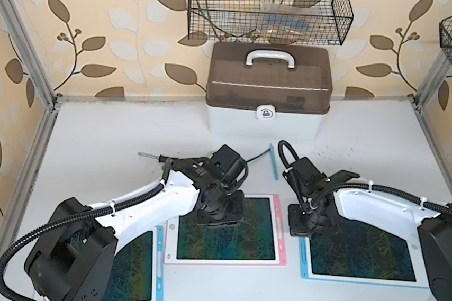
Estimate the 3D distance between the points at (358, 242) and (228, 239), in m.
0.311
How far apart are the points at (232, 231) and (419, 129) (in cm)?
65.9
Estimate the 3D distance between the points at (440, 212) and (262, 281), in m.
0.479
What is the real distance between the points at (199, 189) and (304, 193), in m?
0.239
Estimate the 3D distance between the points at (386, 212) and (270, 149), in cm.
54.3
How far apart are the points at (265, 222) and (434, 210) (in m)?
0.486
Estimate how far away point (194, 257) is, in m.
0.912
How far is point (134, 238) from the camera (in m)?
0.537
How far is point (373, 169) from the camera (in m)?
1.071
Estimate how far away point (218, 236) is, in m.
0.943
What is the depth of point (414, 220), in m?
0.520
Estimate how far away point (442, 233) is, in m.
0.482
